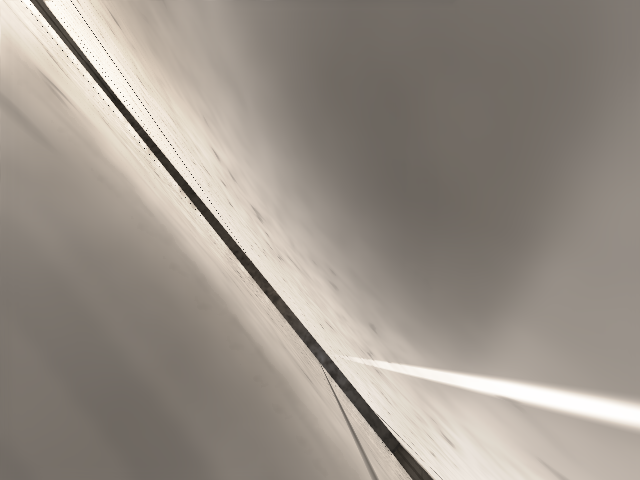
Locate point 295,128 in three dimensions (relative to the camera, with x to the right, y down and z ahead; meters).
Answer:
(-0.009, -0.043, 0.098)

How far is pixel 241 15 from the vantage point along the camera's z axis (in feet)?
0.262

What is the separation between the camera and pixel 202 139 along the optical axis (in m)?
0.270

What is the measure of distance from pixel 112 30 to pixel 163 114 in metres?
0.124

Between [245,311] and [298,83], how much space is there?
0.338 ft

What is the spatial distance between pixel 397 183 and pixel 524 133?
0.033m

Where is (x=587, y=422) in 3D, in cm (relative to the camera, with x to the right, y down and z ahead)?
(7.6, 5.2, 7.2)

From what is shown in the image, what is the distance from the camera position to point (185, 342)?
1.53 inches

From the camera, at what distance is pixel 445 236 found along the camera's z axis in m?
0.070

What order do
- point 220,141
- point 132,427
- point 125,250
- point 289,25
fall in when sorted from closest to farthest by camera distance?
point 132,427 < point 125,250 < point 289,25 < point 220,141

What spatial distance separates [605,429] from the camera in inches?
2.70

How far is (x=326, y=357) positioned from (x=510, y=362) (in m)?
1.490

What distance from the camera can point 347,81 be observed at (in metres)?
0.063

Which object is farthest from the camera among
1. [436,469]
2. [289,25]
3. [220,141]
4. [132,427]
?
[436,469]

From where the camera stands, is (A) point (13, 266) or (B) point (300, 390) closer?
(A) point (13, 266)

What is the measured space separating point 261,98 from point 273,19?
3.7 cm

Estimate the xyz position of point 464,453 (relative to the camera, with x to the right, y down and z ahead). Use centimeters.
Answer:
(13.0, 19.2, 22.9)

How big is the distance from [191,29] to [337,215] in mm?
108

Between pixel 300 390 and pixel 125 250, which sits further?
pixel 300 390

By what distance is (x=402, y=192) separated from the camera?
0.238 feet

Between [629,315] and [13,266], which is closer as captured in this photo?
[13,266]

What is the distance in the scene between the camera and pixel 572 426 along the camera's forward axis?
0.079m

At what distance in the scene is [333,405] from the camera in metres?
0.197
